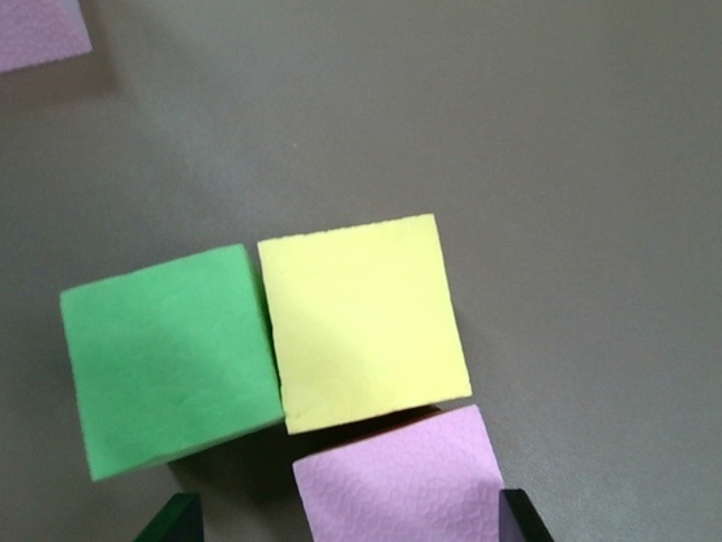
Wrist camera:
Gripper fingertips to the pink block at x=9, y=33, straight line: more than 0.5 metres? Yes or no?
no
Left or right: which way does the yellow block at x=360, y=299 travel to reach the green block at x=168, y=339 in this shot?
left
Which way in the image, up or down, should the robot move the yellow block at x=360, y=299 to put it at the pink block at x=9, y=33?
up
